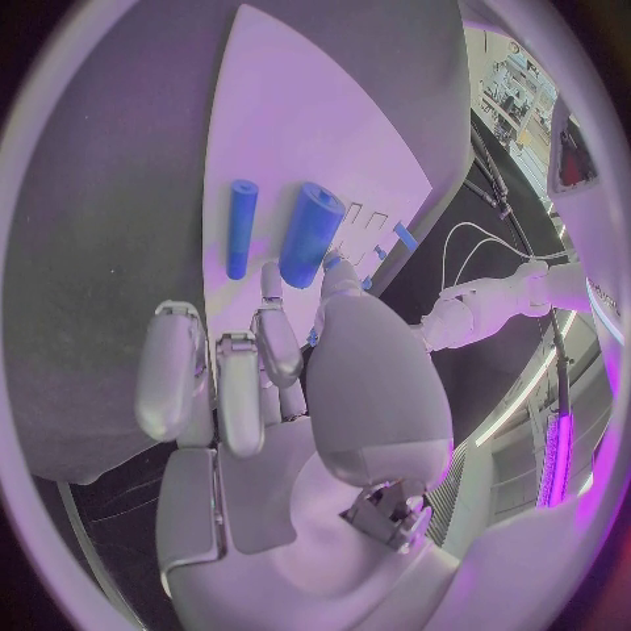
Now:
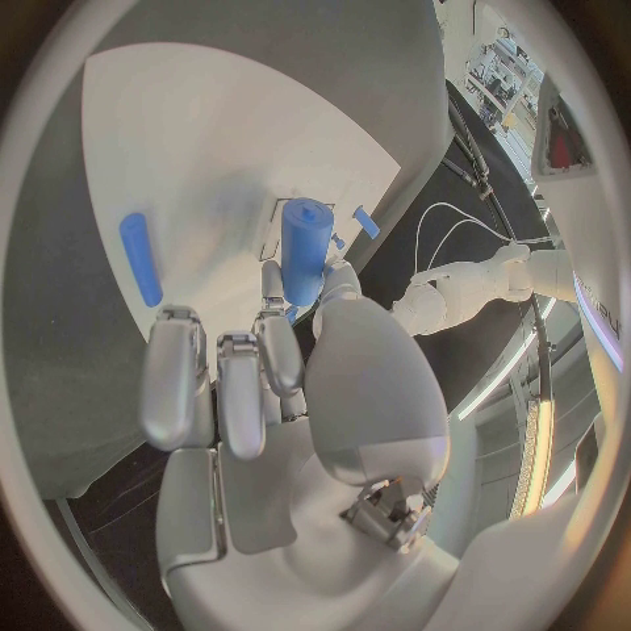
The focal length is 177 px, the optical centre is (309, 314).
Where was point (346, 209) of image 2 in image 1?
[389, 223]
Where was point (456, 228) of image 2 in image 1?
[480, 246]
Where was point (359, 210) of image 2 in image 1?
[399, 225]
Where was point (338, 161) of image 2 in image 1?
[390, 177]
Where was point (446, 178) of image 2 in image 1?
[468, 199]
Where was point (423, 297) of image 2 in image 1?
[452, 311]
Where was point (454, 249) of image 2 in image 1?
[478, 266]
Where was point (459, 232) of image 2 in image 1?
[482, 250]
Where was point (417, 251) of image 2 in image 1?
[444, 268]
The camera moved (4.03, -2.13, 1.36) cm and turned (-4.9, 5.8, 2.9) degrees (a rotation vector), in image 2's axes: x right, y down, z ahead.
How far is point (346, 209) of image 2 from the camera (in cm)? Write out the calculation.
In image 1: (389, 223)
Lens distortion: too large to triangulate
Estimated depth ~ 23.1 cm
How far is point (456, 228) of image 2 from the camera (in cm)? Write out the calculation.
In image 1: (480, 246)
Lens distortion: too large to triangulate
Estimated depth ~ 50.8 cm
